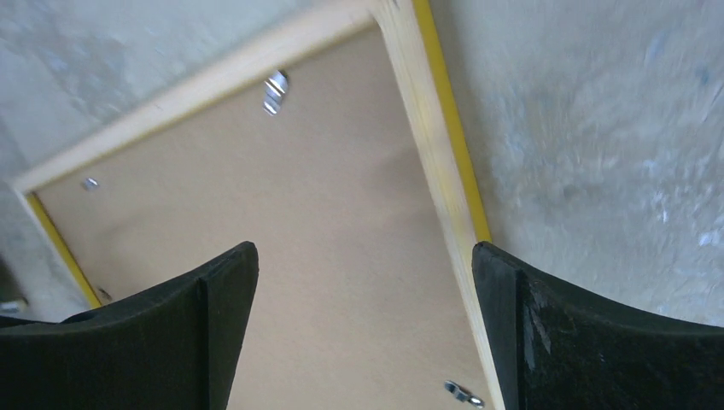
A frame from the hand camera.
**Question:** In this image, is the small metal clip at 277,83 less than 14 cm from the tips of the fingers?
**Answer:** Yes

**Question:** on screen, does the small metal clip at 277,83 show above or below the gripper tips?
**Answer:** Above

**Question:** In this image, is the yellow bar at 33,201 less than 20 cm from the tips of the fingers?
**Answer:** No

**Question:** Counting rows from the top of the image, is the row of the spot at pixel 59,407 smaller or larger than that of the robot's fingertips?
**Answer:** Larger

